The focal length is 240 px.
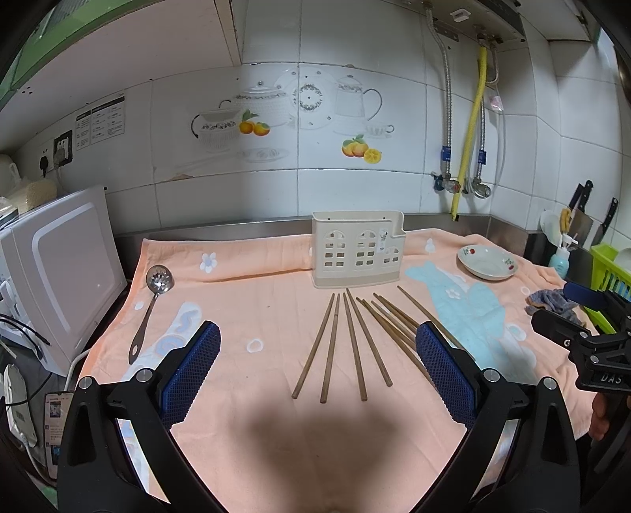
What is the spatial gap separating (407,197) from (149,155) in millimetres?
636

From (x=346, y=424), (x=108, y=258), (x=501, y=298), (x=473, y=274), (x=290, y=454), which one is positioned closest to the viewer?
(x=290, y=454)

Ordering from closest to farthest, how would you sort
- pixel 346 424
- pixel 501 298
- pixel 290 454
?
pixel 290 454 → pixel 346 424 → pixel 501 298

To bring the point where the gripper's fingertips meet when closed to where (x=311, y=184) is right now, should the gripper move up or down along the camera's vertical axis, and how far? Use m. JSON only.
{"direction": "up", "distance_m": 0.193}

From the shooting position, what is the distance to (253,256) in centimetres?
51.3

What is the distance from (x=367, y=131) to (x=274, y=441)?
592 millimetres

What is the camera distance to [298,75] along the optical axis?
41.8 cm

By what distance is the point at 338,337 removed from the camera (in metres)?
0.358

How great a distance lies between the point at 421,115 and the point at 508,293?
1.596 feet

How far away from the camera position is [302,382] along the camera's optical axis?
27.8 centimetres

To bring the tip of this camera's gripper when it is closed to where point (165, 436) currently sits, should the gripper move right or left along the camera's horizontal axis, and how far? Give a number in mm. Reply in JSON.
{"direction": "left", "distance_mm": 39}

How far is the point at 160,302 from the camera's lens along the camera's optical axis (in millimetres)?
415

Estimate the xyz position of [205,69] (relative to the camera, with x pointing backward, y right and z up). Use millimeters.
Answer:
(-363, -240, 395)

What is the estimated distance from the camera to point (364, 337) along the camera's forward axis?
358 mm

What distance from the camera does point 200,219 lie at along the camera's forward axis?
50.2cm

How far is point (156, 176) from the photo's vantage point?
43.5 cm

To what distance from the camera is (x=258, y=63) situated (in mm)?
387

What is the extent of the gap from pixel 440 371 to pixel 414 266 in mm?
539

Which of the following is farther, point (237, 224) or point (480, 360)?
point (237, 224)

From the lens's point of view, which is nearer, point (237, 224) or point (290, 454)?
point (290, 454)

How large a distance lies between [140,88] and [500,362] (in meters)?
0.873

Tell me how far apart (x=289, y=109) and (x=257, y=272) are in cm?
35.9

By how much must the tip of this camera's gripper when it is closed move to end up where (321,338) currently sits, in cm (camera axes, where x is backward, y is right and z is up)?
(-22.6, 0.6, -9.3)

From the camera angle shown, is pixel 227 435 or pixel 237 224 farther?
pixel 237 224

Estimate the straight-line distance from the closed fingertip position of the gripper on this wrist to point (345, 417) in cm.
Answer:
18.3

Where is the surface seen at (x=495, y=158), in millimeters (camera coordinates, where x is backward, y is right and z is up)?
(-596, 585, 317)

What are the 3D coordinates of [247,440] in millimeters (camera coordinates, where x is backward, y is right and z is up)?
(-196, -75, -198)
